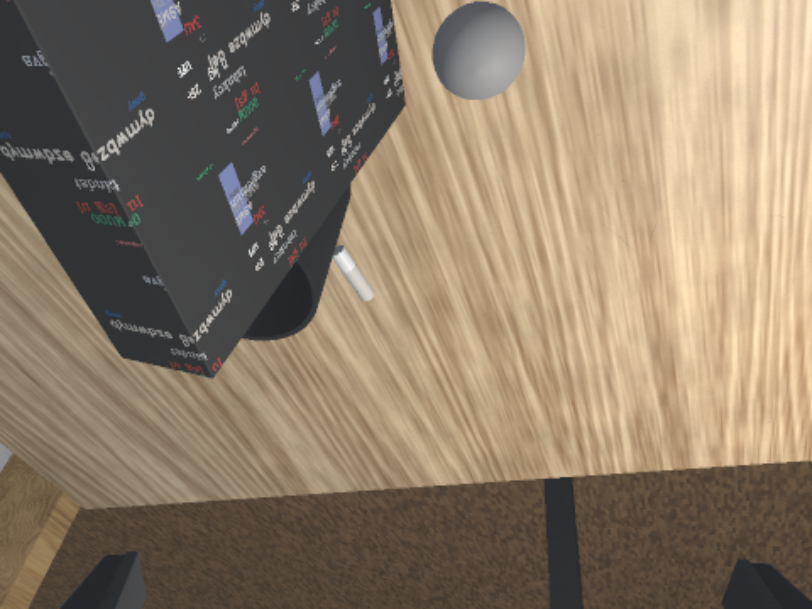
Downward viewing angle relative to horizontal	45 degrees
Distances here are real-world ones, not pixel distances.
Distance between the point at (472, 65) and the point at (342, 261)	7 inches
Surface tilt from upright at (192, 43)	14 degrees
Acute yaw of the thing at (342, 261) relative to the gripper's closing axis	60 degrees
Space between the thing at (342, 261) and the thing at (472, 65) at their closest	5 inches
